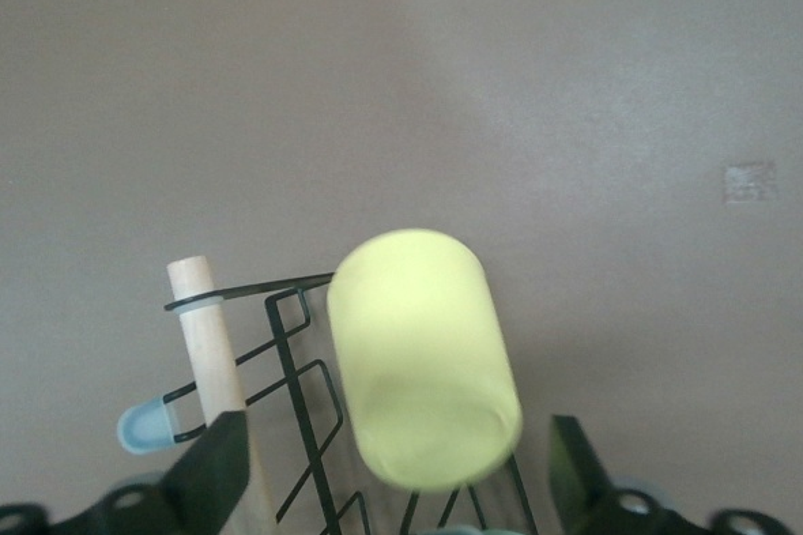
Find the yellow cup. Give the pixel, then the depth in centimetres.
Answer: x=423, y=357, 19.4 cm
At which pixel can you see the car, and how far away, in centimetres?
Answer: not in view
